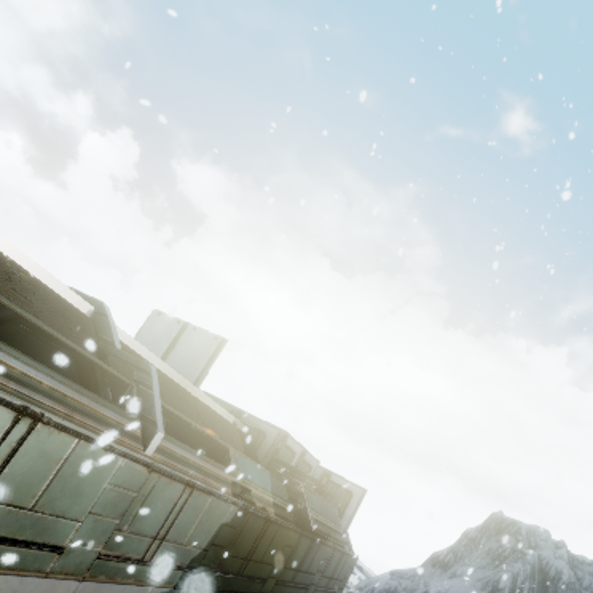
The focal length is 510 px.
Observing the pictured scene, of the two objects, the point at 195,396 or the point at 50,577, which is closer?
the point at 50,577

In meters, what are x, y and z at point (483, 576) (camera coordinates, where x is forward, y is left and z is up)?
(31.81, -12.89, -19.33)

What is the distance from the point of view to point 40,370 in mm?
6635

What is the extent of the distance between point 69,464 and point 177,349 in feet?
38.9

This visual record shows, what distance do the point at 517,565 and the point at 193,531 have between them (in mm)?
30292

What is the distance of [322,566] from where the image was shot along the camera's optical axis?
51.5 ft

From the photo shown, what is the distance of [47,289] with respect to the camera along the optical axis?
892cm

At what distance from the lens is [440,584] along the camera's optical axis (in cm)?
3175

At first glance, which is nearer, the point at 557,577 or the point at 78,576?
the point at 78,576

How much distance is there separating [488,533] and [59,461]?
1466 inches

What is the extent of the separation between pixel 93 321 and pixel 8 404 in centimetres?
427

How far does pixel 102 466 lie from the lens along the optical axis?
697 centimetres

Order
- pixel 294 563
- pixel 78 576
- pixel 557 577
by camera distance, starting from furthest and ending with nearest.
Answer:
pixel 557 577
pixel 294 563
pixel 78 576

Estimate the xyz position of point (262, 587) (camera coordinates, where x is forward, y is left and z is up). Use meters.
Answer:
(12.28, 0.85, -7.46)

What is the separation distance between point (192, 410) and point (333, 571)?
364 inches

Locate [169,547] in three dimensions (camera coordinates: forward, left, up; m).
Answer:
(8.67, 2.18, -4.44)

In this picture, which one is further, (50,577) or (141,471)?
(141,471)

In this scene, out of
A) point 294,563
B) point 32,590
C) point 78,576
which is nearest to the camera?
point 32,590

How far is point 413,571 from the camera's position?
115ft

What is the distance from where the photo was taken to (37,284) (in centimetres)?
871

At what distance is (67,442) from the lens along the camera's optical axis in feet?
21.1

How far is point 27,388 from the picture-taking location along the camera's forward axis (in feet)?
20.6

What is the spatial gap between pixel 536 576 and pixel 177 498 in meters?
31.4
